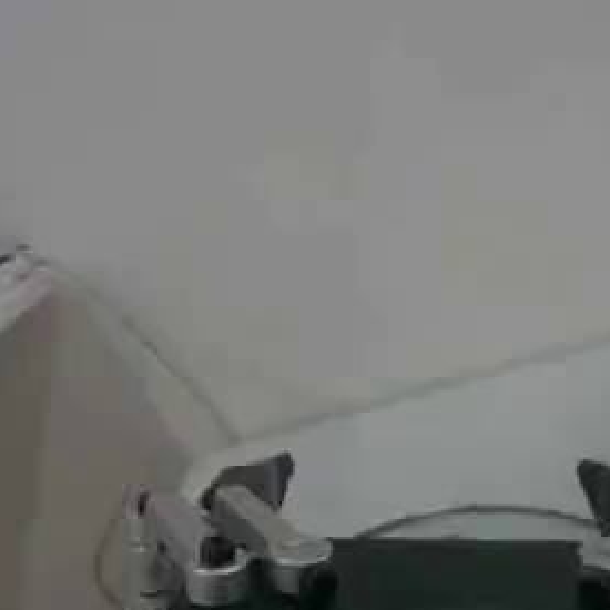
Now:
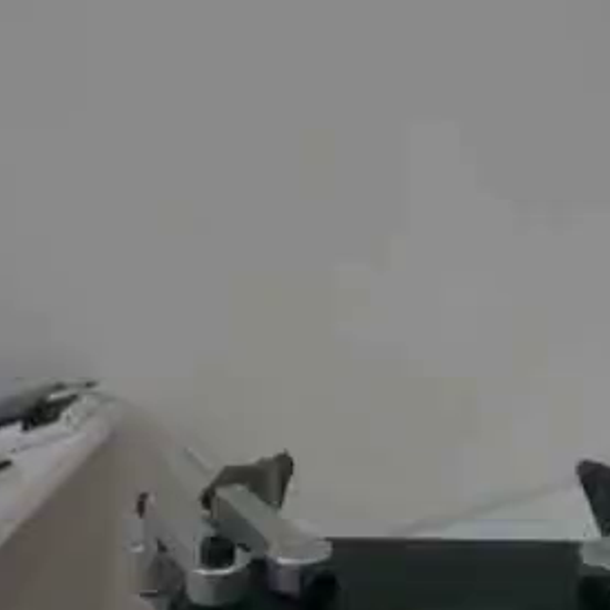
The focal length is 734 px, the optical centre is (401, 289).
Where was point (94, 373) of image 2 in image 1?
[25, 238]
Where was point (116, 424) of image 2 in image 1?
[50, 289]
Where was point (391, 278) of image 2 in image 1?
[342, 145]
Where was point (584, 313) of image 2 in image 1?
[540, 191]
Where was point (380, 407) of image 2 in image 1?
[327, 281]
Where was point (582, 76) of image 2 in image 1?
out of view
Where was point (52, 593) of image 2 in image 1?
out of view
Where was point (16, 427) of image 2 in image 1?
out of view
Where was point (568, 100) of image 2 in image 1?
out of view
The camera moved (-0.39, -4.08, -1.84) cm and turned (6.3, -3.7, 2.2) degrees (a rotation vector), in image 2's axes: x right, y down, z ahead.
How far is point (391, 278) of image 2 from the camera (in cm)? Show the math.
Same point in image 1: (342, 145)
Lens distortion: small
With the camera's turn undone = (342, 145) rotated by (-6.3, 3.7, -2.2) degrees = (386, 229)
Shift in y = 229 - 278 = -49 px
Pixels from centre = 229 - 289 = -60 px
Depth = (focal length * move down - pixels from centre * move ahead) / shift = (734 * (-4.08) - (-60) * (-1.84)) / (-49) = (-2994.72 - 110.4) / (-49) = -3105.12 / (-49) = 63.4 cm
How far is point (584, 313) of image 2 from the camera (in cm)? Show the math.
Same point in image 1: (540, 191)
Lens distortion: small
With the camera's turn undone = (540, 191) rotated by (-6.3, 3.7, -2.2) degrees = (586, 265)
Shift in y = 265 - 313 = -48 px
Pixels from centre = 265 - 289 = -24 px
Depth = (focal length * move down - pixels from centre * move ahead) / shift = (734 * (-4.08) - (-24) * (-1.84)) / (-48) = (-2994.72 - 44.16) / (-48) = -3038.88 / (-48) = 63.3 cm
